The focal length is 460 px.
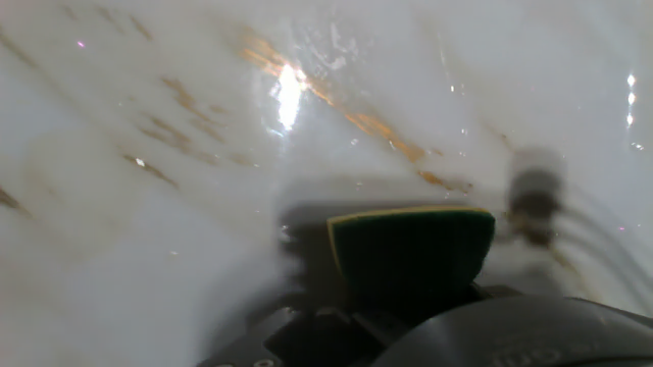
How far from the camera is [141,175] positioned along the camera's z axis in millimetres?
218

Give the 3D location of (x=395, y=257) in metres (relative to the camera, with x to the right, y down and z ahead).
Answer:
(0.021, 0.025, 0.157)

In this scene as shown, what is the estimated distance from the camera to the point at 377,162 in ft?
0.73

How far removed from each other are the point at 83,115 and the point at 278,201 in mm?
98

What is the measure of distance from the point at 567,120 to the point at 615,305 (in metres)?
0.10

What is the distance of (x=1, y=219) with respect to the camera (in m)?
0.22

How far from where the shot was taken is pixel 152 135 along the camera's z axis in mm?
217

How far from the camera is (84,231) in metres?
0.22

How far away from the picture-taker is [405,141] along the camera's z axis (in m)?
0.22

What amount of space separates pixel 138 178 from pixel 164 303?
6.1 centimetres

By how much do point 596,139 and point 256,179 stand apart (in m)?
0.17

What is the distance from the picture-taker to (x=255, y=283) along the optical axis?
0.740 ft

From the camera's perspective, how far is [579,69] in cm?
22.4

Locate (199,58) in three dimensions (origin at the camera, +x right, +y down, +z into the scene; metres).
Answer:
(-0.062, -0.059, 0.214)

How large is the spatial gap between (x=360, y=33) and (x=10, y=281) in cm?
20.4

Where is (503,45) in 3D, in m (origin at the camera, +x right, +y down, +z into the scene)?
(0.081, -0.067, 0.221)

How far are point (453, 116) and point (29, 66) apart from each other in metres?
0.20

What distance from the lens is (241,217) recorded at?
0.22 m
